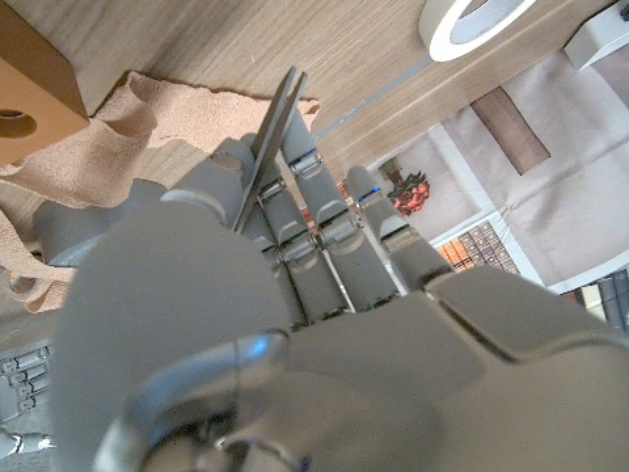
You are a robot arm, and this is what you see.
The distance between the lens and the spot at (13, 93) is 118 millimeters.
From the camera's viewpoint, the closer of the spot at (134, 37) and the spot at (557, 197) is the spot at (134, 37).
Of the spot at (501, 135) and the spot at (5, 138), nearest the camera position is the spot at (5, 138).
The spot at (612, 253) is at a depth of 493 millimeters.
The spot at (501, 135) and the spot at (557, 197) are 130 millimeters apart.
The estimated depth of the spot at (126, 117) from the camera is 193 millimeters.
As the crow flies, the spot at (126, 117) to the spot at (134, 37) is 49 millimeters.
